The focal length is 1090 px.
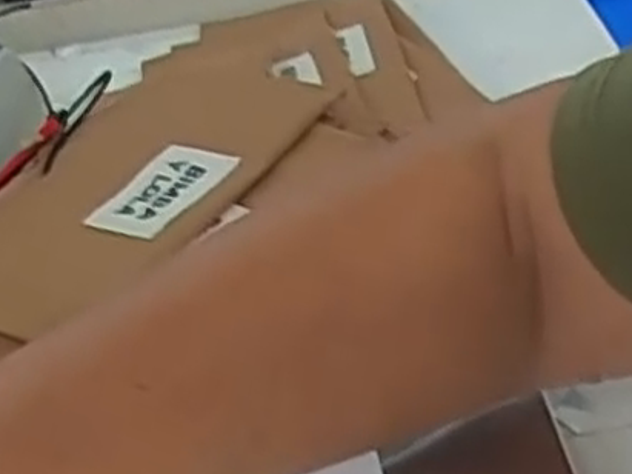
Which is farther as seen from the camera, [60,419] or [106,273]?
[106,273]

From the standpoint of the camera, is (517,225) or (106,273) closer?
(517,225)

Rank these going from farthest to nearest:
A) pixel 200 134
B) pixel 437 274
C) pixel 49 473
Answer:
1. pixel 200 134
2. pixel 437 274
3. pixel 49 473

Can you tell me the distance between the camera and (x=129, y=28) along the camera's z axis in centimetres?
67.0

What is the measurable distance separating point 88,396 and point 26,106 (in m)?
0.34

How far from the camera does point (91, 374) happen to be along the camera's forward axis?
0.28 metres

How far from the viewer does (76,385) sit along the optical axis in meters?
0.27

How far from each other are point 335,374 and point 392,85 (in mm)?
268

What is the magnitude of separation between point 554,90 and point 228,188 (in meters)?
0.17

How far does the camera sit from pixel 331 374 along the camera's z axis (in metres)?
0.29

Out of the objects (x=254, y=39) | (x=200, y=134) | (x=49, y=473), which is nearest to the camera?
(x=49, y=473)

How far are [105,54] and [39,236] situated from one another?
0.22 meters

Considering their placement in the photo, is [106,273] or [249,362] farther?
[106,273]

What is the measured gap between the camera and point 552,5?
64.9 centimetres

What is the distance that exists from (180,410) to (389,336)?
0.192ft

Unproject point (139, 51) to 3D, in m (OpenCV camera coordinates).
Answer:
(-0.106, -0.111, 0.647)

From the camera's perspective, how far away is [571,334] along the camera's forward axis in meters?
0.32

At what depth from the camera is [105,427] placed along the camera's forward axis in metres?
0.27

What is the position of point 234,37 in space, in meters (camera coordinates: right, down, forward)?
(-0.047, -0.114, 0.620)

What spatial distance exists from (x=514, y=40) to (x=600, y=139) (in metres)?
0.38

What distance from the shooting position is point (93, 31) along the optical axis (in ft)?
2.19

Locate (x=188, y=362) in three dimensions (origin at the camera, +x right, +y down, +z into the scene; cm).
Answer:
(-3.2, 3.2, 28.0)

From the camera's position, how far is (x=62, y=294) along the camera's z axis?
416 mm
